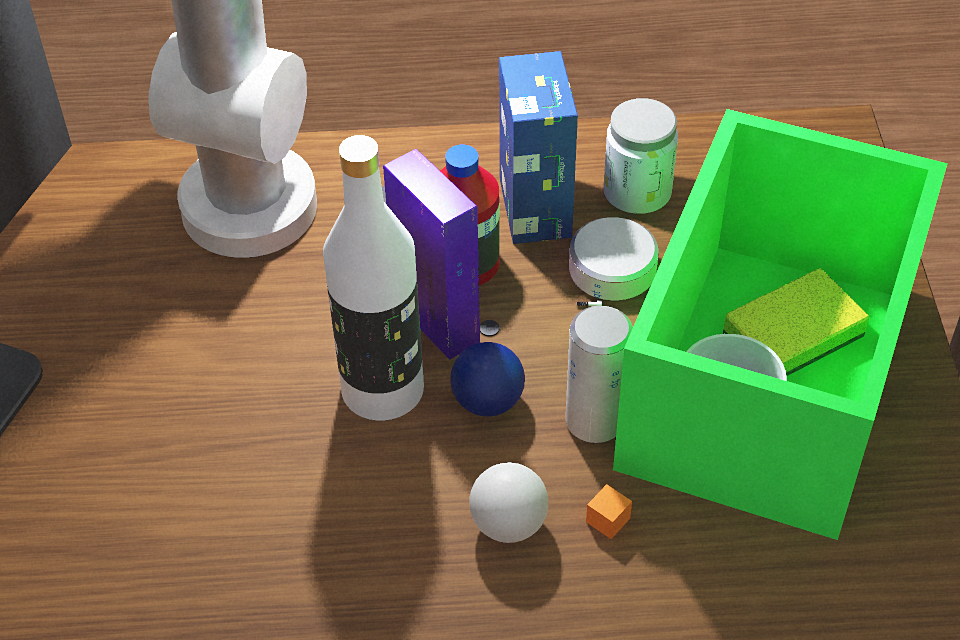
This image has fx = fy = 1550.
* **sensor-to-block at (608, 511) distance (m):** 1.30
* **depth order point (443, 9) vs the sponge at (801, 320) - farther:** point (443, 9)
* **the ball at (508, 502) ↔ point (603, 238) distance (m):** 0.33
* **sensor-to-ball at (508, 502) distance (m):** 1.27
